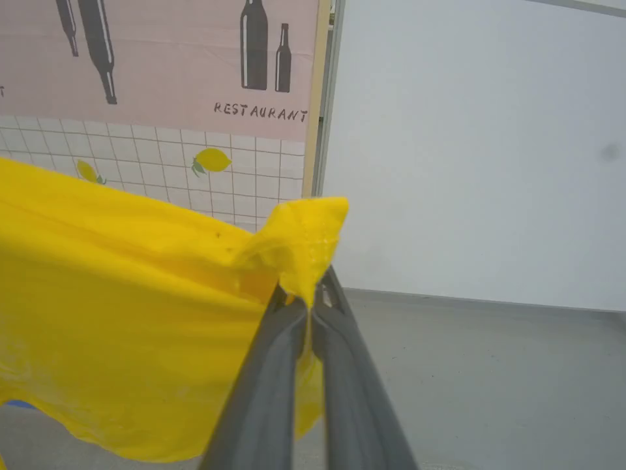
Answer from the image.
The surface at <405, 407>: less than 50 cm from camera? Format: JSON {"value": false}
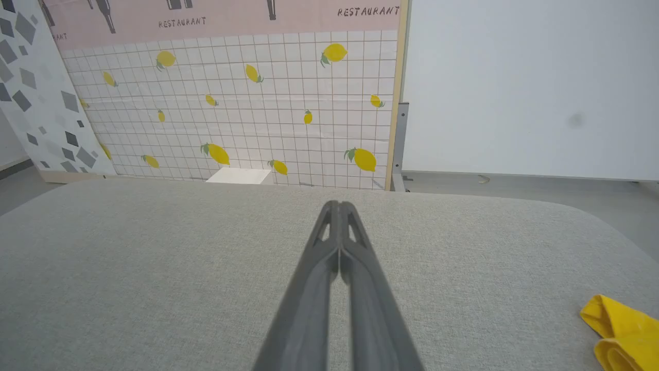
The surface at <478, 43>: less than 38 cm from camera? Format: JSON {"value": false}
